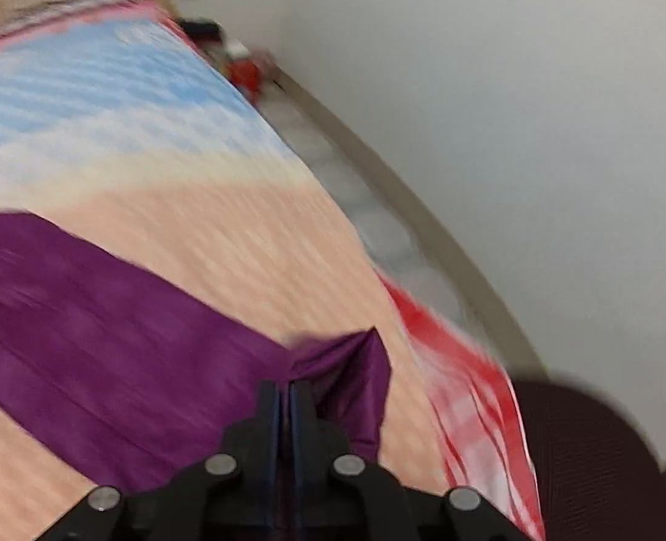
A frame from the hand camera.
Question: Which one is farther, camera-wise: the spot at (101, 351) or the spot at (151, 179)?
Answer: The spot at (151, 179).

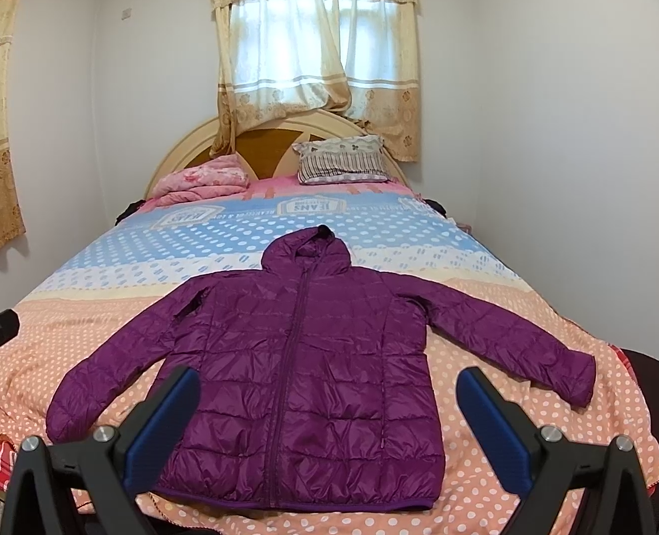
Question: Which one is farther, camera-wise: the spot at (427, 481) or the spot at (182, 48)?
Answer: The spot at (182, 48).

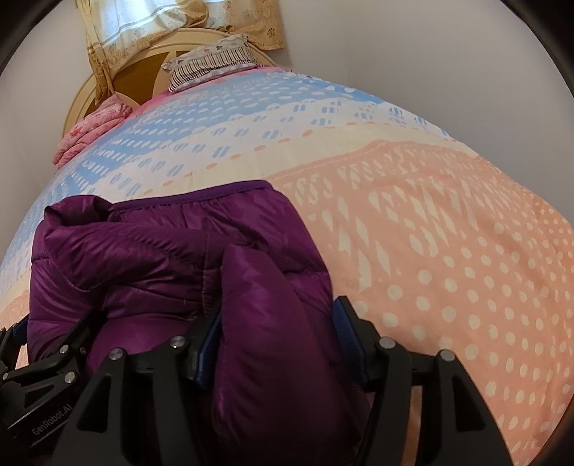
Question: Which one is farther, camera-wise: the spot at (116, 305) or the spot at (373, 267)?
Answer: The spot at (373, 267).

